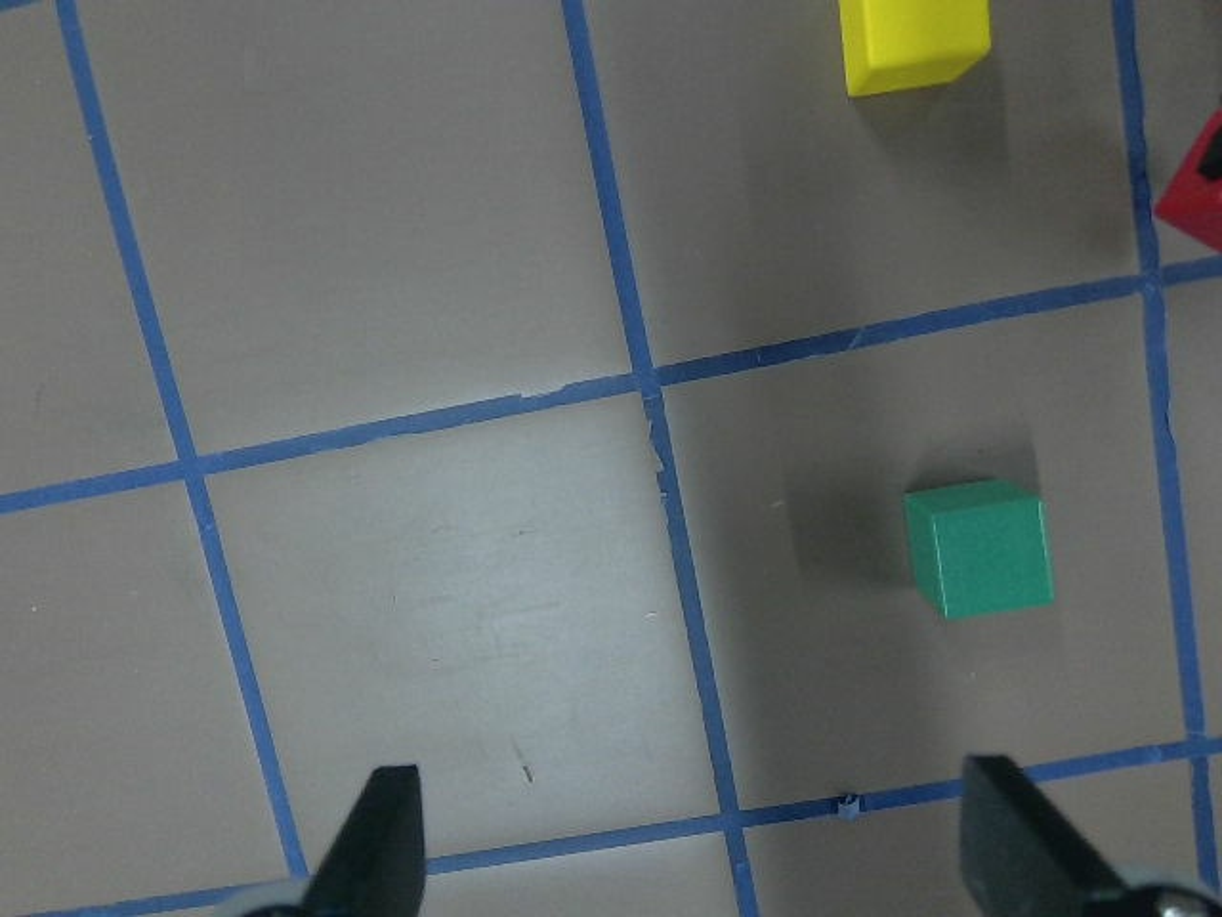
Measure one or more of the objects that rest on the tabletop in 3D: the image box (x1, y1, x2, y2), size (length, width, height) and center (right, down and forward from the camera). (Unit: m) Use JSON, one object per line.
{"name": "green cube", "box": [905, 480, 1054, 619], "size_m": [0.054, 0.053, 0.049], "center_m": [0.167, 0.039, 0.413]}

